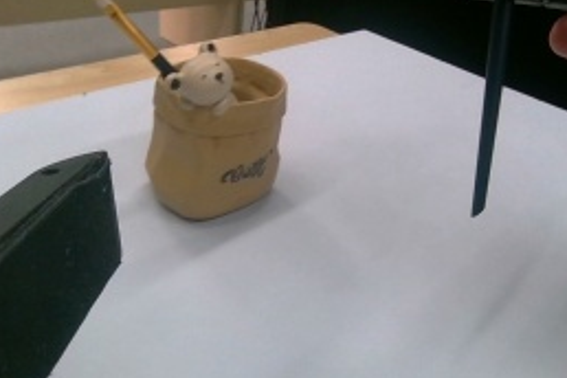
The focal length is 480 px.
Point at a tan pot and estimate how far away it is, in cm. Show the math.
Pixel: (214, 157)
Edges: (152, 131), (278, 146)
Apparent size = √((278 - 152)² + (146 - 131)²) = 127 px
Physical size ≈ 7.6 cm
Distance from the camera = focal length × physical size / apparent size = 480 × 7.6 / 127 = 28.7 cm
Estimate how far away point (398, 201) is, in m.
0.340
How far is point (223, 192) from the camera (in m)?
0.281
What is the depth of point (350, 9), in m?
1.458
